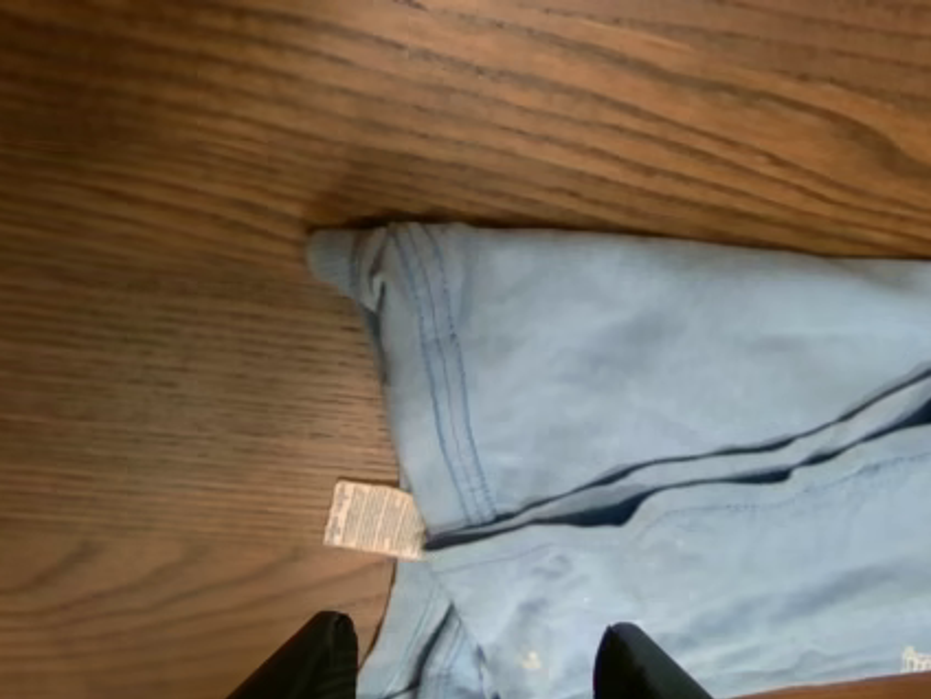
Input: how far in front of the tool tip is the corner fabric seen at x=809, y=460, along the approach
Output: 12.6 centimetres.
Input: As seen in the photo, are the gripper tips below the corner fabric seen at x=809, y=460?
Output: Yes.
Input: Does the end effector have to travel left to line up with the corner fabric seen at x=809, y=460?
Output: No.
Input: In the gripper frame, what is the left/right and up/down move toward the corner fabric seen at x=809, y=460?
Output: Right 10.6 centimetres / down 4.7 centimetres.
